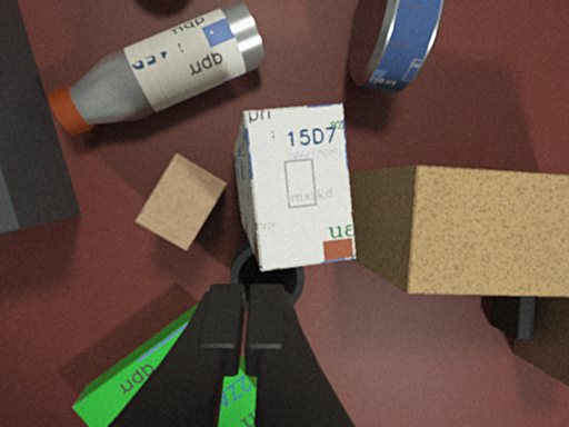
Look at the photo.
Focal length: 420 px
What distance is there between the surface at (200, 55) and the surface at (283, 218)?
6.7 inches.
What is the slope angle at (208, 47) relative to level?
9°.
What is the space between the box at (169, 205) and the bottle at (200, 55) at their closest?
1.4 inches.
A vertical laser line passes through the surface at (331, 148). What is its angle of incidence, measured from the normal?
0°.
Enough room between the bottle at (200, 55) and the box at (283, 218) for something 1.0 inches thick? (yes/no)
Yes.
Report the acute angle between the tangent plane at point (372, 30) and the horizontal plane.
90°.
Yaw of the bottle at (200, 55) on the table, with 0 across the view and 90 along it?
25°.
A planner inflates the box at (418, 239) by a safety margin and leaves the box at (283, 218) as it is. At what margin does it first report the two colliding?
1.6 inches.
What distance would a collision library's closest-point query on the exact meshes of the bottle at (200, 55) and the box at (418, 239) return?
3.7 inches.
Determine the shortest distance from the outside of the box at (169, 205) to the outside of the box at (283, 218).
0.3 inches.
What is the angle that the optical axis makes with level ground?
81°.
